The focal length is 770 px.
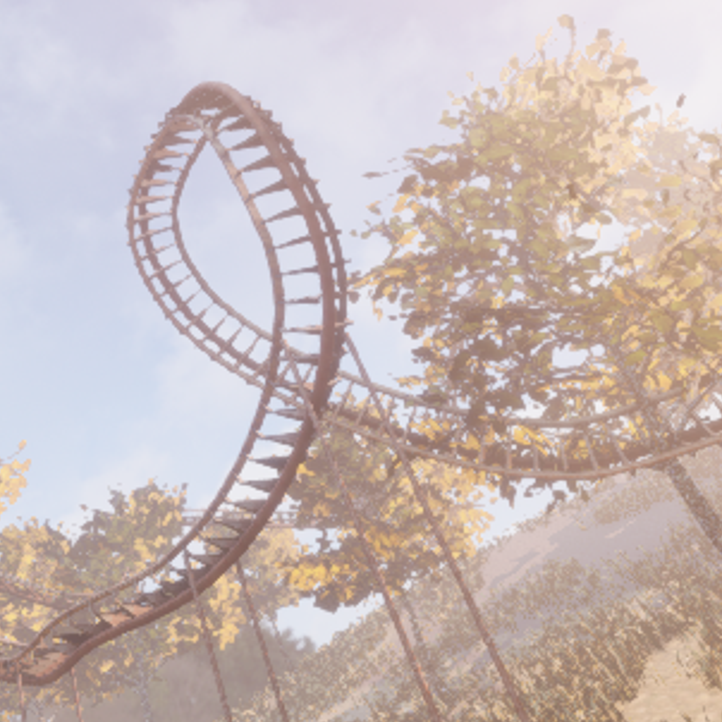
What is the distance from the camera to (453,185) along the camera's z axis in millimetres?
29240

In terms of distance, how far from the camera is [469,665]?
51.0 m

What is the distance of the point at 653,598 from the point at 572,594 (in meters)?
9.26

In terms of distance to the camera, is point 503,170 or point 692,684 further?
point 692,684

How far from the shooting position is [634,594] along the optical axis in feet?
154

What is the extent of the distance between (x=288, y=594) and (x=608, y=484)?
3057cm

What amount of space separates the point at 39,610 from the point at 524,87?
60.8 m

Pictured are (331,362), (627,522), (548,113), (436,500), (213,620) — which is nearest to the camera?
(331,362)

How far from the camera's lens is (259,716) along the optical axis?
69.5 meters

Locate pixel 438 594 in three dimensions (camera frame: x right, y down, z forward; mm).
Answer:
(5363, 18257, 71185)

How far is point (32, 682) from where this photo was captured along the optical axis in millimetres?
30436

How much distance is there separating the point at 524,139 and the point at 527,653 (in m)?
29.9

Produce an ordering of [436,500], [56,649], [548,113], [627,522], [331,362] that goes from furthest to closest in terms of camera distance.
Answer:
1. [627,522]
2. [436,500]
3. [548,113]
4. [56,649]
5. [331,362]

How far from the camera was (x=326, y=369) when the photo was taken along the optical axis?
2140cm

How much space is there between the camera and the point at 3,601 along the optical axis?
2667 inches

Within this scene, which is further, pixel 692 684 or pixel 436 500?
pixel 436 500

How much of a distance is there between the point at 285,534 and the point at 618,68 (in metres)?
57.7

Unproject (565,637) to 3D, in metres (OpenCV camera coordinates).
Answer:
(9.19, 12.72, 43.78)

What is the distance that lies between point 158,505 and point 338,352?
45908 millimetres

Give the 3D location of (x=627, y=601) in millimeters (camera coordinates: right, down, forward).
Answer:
(12422, 11138, 44857)

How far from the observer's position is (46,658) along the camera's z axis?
27.8m

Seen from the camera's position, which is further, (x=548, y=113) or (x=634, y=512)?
(x=634, y=512)

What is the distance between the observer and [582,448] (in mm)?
33907
